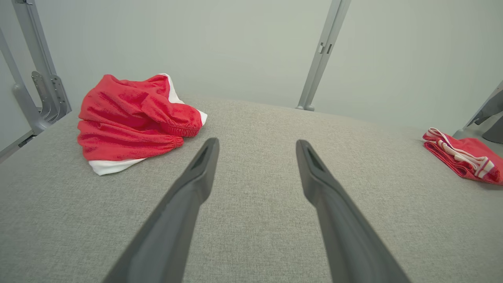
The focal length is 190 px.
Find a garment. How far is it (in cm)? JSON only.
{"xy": [136, 123], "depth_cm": 26.5}
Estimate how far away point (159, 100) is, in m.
0.274
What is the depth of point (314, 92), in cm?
78.5
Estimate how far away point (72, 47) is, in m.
0.628
